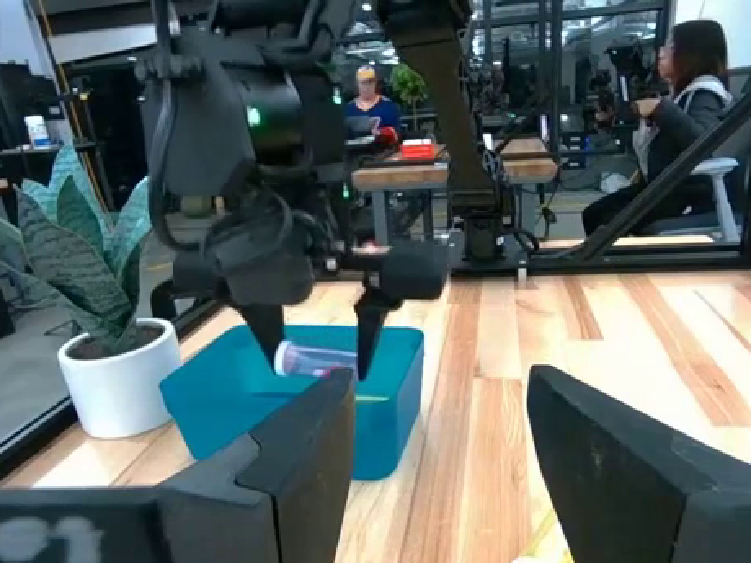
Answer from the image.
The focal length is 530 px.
Which side edge of the image is the green plant at (x=80, y=252) close to, left or right?
(A) left
(B) right
(A)
If a crop mistakenly cut the green plant at (x=80, y=252) out of the photo, which half was removed, right or left?
(A) left
(B) right
(A)
